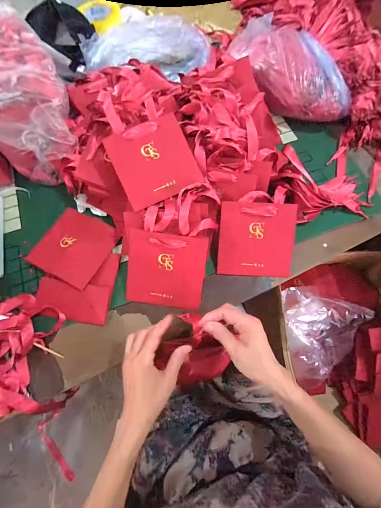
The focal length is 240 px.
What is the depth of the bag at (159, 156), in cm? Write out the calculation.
Endpoints: (136, 126), (170, 197)
Physical span ≈ 14.3 cm
Span in pixels = √((170 - 136)² + (197 - 126)²) = 79 px
Depth = focal length · physical span / span in pixels = 240 · 14.3 / 79 = 43.4 cm
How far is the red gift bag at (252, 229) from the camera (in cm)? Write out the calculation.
Endpoints: (256, 190), (256, 276)
Physical span ≈ 16.5 cm
Span in pixels = 276 - 190 = 86 px
Depth = focal length · physical span / span in pixels = 240 · 16.5 / 86 = 46.0 cm
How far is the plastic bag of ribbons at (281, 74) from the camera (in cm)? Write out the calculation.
Endpoints: (253, 18), (328, 122)
Physical span ≈ 29.8 cm
Span in pixels = √((328 - 253)² + (122 - 18)²) = 128 px
Depth = focal length · physical span / span in pixels = 240 · 29.8 / 128 = 55.9 cm
